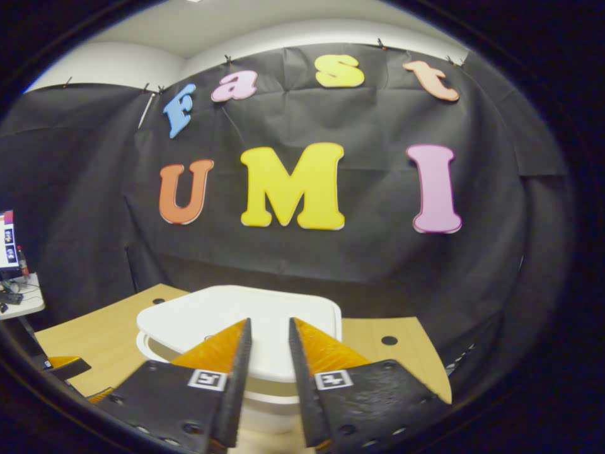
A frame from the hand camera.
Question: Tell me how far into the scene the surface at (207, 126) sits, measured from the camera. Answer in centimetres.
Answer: 70.7 centimetres, roughly.

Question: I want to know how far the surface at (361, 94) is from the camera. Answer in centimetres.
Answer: It's about 55.7 centimetres away.

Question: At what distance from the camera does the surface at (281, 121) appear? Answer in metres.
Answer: I'd say 0.632 metres.

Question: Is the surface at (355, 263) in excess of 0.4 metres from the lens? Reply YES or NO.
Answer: YES

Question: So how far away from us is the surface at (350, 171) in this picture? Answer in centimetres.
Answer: Roughly 59.1 centimetres.

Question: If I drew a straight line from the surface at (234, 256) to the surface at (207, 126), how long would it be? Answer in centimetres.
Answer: I get 65.2 centimetres.

